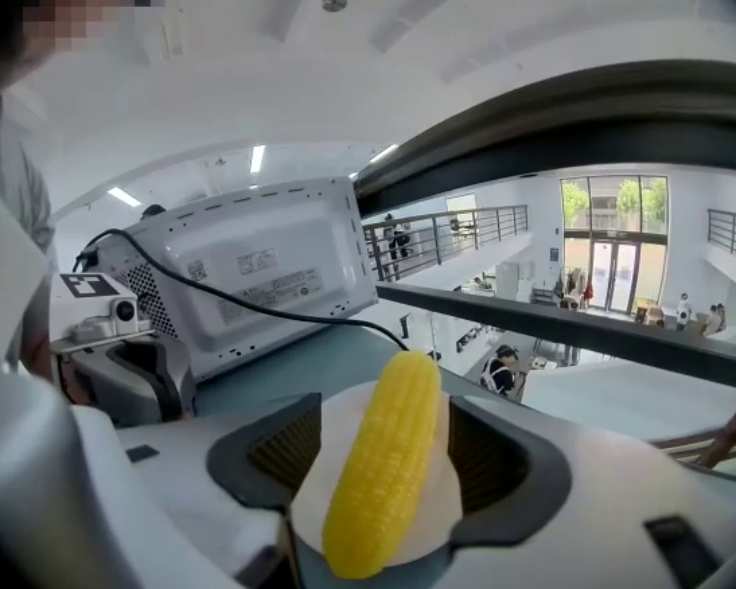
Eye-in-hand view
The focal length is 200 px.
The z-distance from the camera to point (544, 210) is 185.0 in.
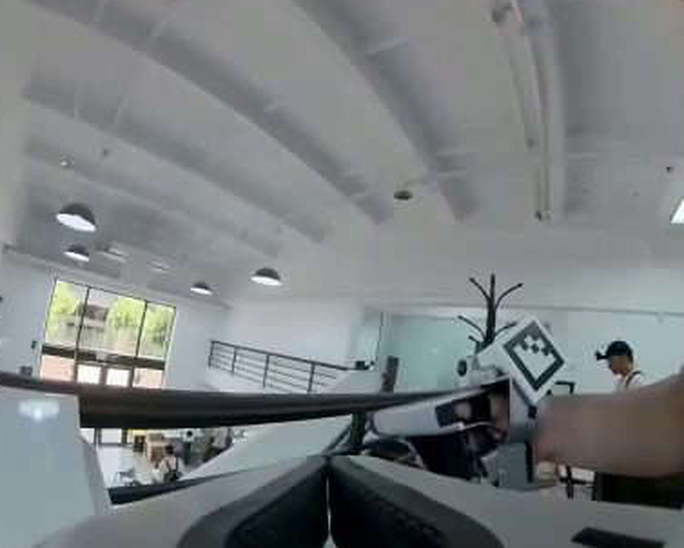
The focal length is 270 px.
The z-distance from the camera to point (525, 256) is 143.8 in.
